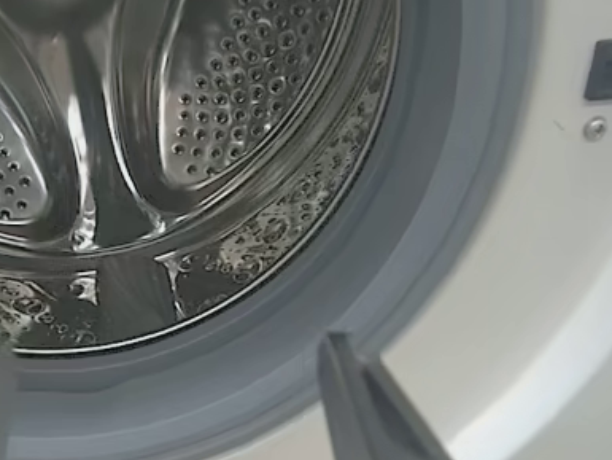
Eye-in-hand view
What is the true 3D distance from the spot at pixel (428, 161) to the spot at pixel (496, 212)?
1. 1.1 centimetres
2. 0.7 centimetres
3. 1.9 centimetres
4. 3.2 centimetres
4
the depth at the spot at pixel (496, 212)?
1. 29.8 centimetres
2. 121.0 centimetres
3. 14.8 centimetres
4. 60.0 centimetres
1
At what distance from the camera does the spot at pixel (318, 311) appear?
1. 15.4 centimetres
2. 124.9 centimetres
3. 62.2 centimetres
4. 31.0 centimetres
4
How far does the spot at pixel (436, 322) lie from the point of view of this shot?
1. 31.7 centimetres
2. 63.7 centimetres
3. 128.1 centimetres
1
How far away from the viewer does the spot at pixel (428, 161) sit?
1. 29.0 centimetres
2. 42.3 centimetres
1
